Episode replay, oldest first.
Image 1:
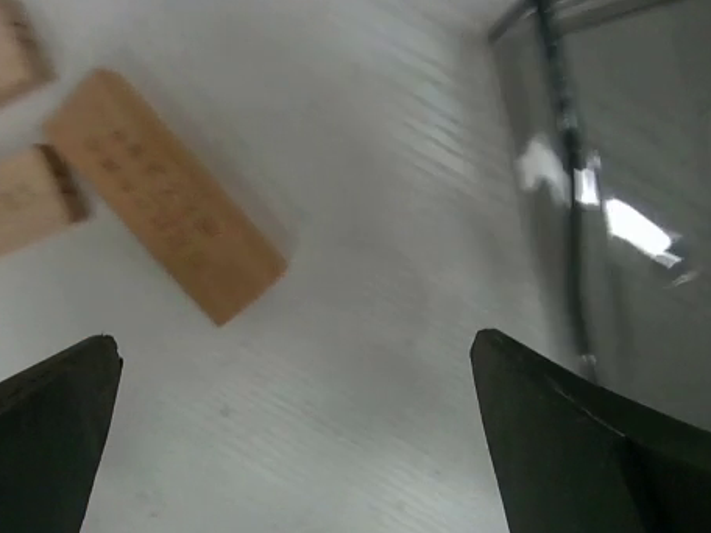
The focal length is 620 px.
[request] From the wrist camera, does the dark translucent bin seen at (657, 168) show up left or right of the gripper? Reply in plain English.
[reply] The answer is right.
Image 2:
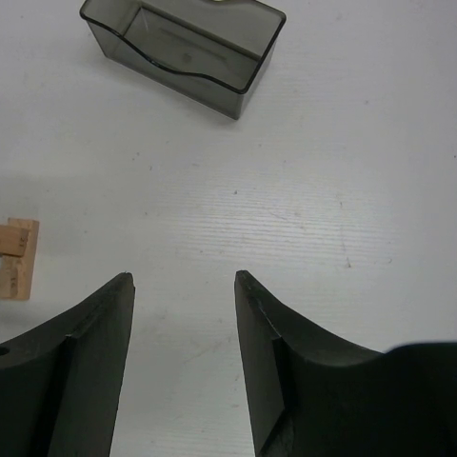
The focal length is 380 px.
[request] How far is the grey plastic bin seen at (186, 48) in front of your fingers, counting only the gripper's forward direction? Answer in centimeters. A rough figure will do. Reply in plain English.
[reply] 30cm from the fingertips.
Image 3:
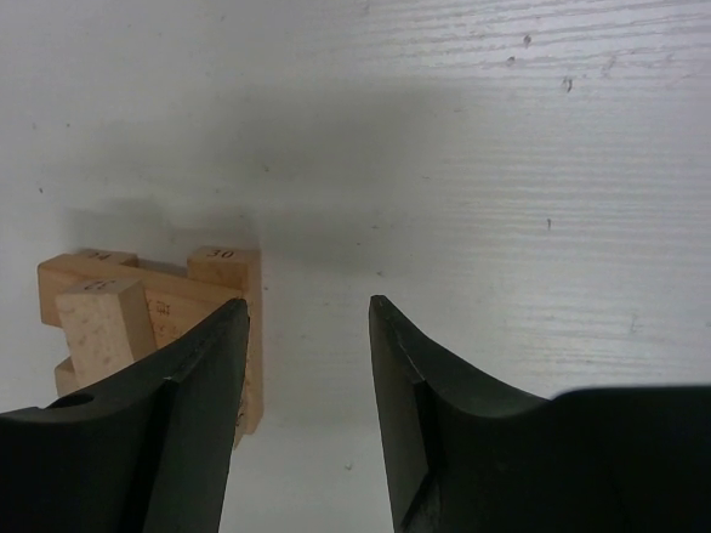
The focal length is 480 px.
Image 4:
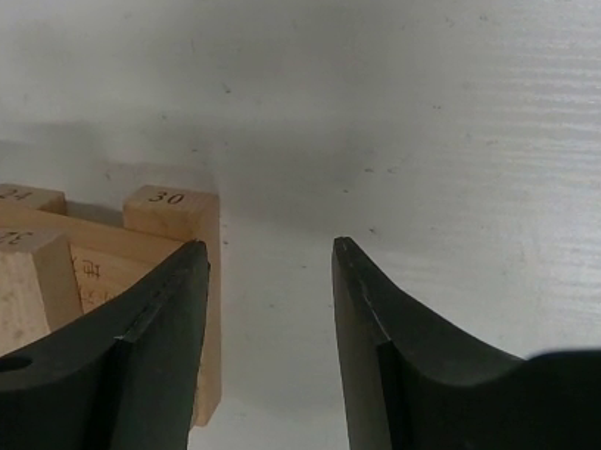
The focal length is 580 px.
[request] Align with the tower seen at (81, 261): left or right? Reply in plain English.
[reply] Pretty sure it's left.
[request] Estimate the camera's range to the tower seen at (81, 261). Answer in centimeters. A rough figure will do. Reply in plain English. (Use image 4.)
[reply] I'd estimate 16cm.
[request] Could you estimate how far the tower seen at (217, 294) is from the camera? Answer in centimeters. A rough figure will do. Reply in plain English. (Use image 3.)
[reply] Looks like 17cm.
